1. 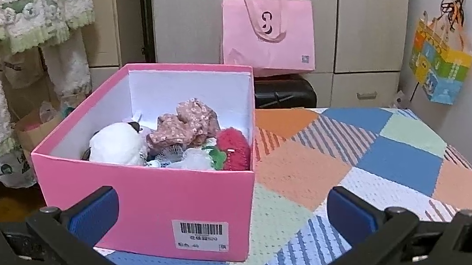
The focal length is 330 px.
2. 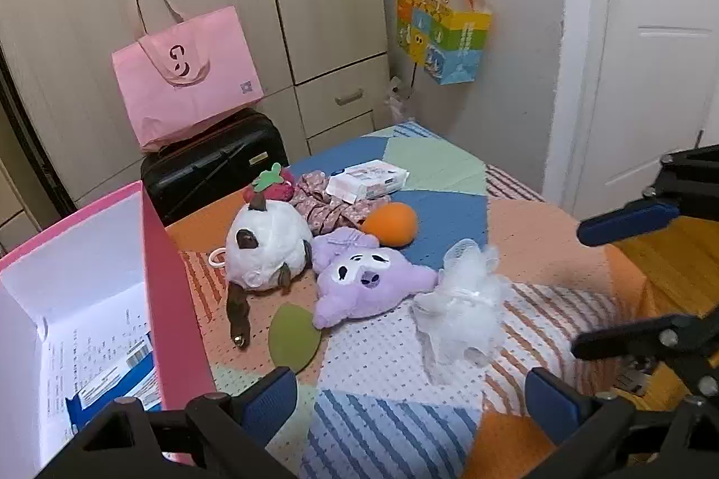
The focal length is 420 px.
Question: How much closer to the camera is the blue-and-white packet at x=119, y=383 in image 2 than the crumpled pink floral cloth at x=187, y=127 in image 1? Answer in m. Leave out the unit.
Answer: 0.133

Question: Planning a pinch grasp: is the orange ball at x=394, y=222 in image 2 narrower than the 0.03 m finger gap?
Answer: No

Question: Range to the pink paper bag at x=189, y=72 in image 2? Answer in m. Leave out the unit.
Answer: 0.748

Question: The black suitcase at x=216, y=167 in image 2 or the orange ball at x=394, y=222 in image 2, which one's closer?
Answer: orange ball

